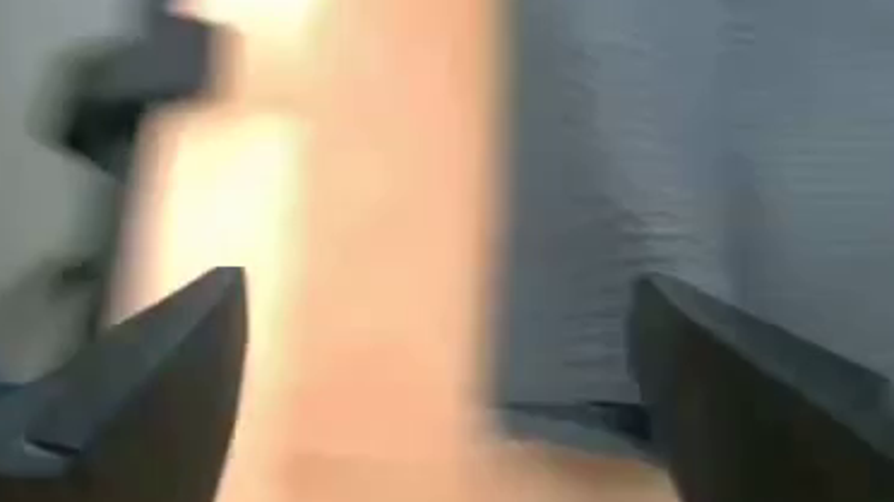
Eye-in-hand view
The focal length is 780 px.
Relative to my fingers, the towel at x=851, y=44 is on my right.
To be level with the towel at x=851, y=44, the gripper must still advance 6 centimeters.
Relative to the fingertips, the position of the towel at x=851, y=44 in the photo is higher.
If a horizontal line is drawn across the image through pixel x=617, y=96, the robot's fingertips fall below it.
